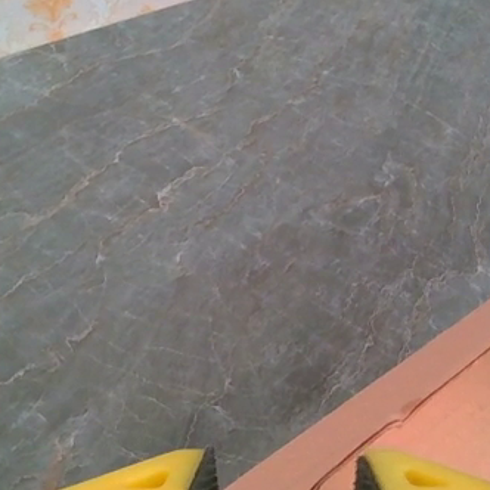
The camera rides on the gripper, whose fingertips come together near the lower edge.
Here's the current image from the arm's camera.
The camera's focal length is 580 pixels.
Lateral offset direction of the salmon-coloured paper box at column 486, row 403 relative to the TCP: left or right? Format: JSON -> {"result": "right"}
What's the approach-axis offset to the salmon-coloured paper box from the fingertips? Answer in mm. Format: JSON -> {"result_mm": 53}
